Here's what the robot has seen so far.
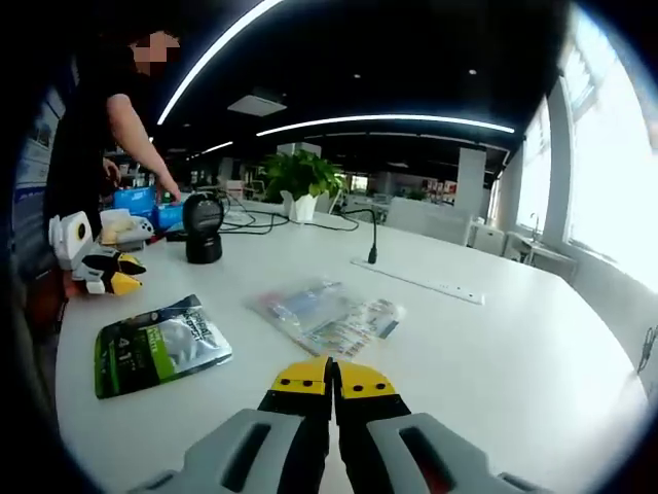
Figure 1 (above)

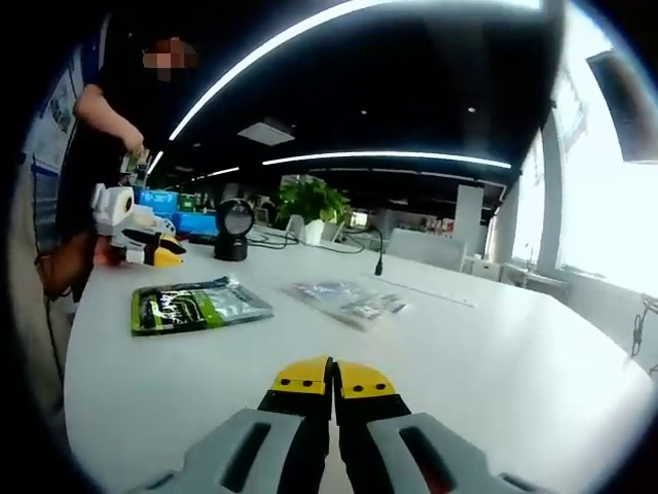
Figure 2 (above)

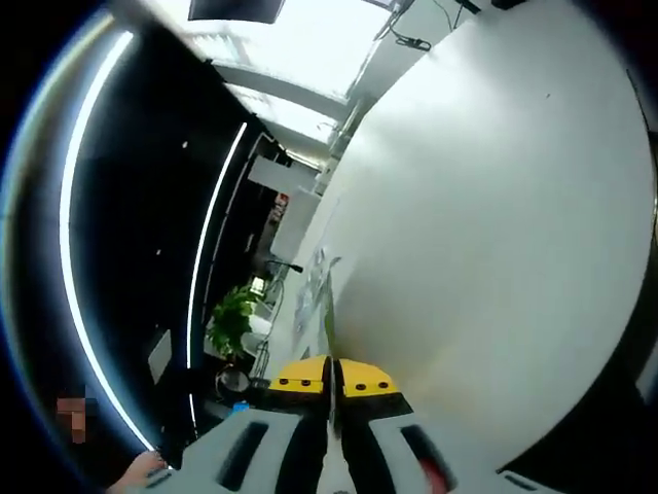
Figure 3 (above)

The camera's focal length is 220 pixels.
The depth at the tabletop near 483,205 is 9.5 cm.
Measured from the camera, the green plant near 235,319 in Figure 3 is 87.6 cm away.
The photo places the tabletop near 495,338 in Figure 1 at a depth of 23.0 cm.
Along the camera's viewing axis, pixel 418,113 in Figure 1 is 309.8 cm out.
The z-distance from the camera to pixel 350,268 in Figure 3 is 25.7 cm.
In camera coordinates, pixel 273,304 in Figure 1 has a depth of 27.3 cm.
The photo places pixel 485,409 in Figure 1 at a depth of 12.5 cm.
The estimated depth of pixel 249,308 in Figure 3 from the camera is 92.6 cm.
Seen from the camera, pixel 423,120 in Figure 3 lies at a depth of 20.7 cm.
